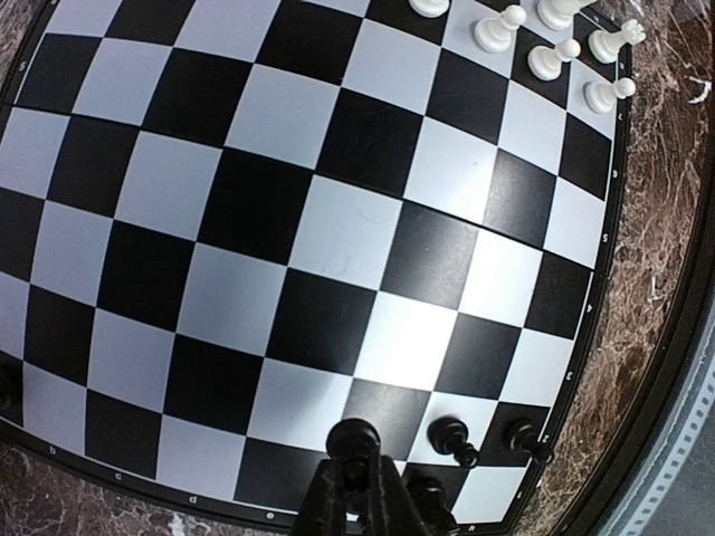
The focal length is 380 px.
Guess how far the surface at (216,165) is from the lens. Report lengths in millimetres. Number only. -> 118
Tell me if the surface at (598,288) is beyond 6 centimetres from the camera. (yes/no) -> Yes.
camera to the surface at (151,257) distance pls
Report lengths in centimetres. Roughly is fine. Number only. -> 12
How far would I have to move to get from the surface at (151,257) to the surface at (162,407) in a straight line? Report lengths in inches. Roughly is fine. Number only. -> 2
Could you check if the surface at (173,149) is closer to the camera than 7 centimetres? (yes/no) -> No.
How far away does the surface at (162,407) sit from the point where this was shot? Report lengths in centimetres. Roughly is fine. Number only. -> 12
